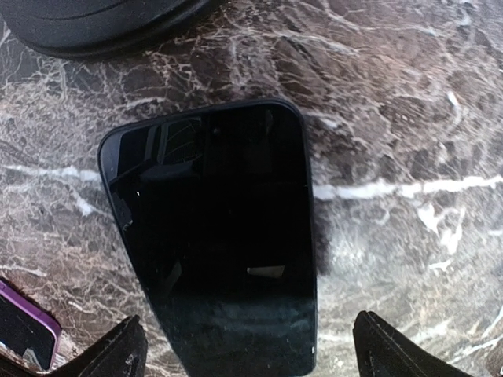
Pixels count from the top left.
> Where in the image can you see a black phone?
(221, 236)
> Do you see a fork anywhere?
no
